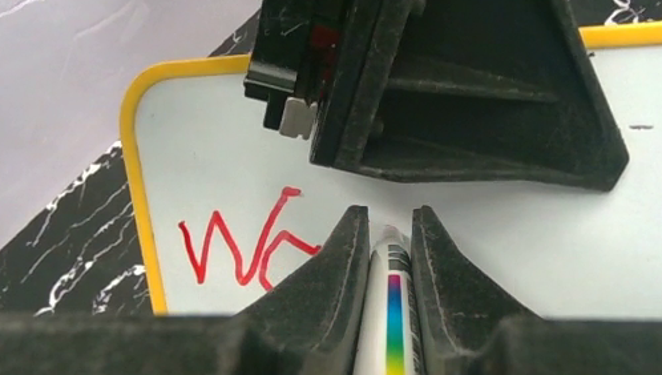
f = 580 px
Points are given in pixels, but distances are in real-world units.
Operator: How far is the spot at pixel (356, 3) located from the spot at pixel (170, 117)?
Robot: About 11.9 cm
Operator: How far is the spot at pixel (485, 218) located from the spot at pixel (233, 15)?
Robot: About 60.3 cm
Operator: How far is the spot at pixel (45, 31) located from the spot at pixel (488, 173)?
Robot: About 56.2 cm
Operator: Compared with the spot at pixel (485, 218), is the spot at pixel (233, 15) farther from the camera?
Robot: Yes
Operator: Is it more than 20 cm from the camera to the spot at pixel (356, 3)?
Robot: No
